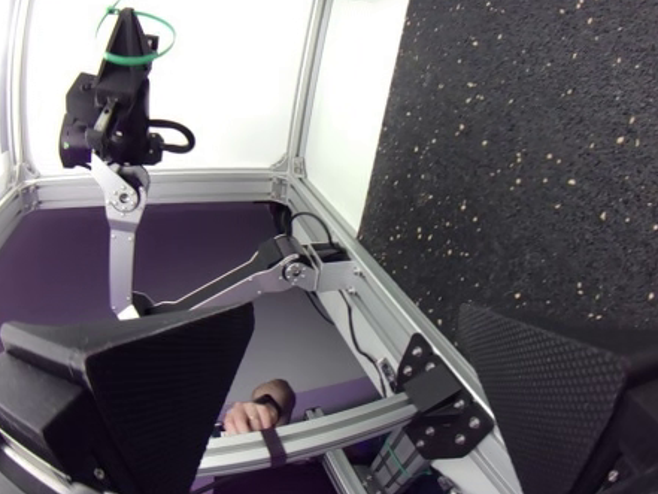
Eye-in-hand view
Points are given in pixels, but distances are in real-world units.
Input: I want to know how far pixel (324, 296) is from pixel (257, 446). Answer in a sentence.
Output: Going straight from pixel (324, 296) to pixel (257, 446) covers 522 mm.
Input: distance camera the black mat at (613, 121)
Answer in a sentence.
Output: The z-distance from the camera to the black mat at (613, 121) is 181 mm.
Input: Pixel (324, 296) is how far from the camera? Answer in a sentence.
Output: Pixel (324, 296) appears at a camera distance of 782 mm.
Input: Distance of pixel (539, 141) from the lens? Answer in a sentence.
Output: Along the camera's viewing axis, pixel (539, 141) is 253 mm out.
Input: is pixel (542, 421) more distant from the lens than pixel (558, 238)
Reply YES or NO.
Output: NO
Input: Estimate how far from the lens pixel (257, 446) is. Answer in a sentence.
Output: The distance from the camera to pixel (257, 446) is 268 mm.
